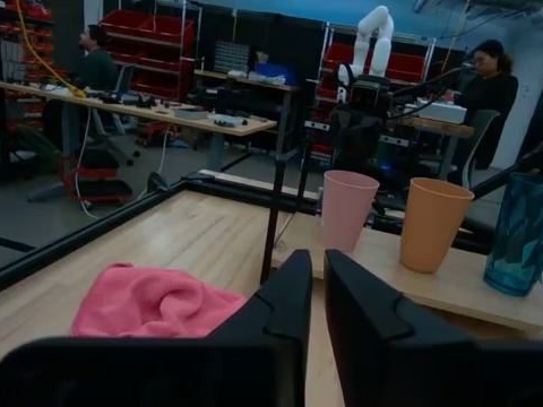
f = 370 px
### If you packed items into a bag while scanning the picture left to right, would the orange-brown cup located at column 439, row 201 go in after the pink cup located at column 348, row 188?
Yes

### If the orange-brown cup located at column 439, row 201 tows the pink cup located at column 348, row 188 behind it, which way is the pair heading in the image, right or left?
Right

### Would the centre of the photo get closer to the pink cloth located at column 143, row 301 if the pink cloth located at column 143, row 301 were nudged slightly rightward?
Yes

### To look directly at the pink cloth located at column 143, row 301, should a person facing the camera head-on turn right or left?
Right

